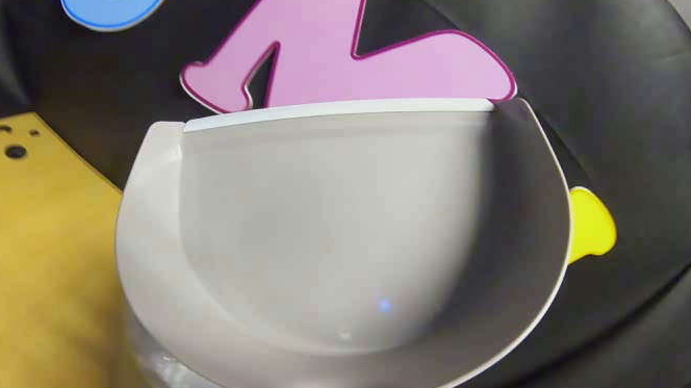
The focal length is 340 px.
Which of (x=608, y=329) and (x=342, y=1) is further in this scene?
(x=608, y=329)

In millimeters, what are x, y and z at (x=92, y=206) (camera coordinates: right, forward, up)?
(-464, 483, -15)

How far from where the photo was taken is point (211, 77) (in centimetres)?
40.6

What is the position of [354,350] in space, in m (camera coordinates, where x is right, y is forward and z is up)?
(0.004, 0.129, -0.076)

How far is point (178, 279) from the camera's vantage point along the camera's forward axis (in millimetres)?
135

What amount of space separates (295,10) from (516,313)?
16.23 inches

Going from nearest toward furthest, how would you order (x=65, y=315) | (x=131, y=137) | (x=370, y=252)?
(x=370, y=252)
(x=65, y=315)
(x=131, y=137)

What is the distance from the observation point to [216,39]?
37.4cm

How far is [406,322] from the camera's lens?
13.4 cm

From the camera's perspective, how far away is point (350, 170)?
0.161 metres

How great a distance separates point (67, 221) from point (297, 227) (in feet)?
1.703

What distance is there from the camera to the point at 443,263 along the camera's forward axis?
0.145 meters

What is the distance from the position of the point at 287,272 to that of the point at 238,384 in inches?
2.59

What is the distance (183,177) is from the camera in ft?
0.548

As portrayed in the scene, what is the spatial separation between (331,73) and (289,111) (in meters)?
0.251

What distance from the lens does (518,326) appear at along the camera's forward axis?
0.324 feet

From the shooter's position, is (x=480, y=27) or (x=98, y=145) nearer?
(x=480, y=27)
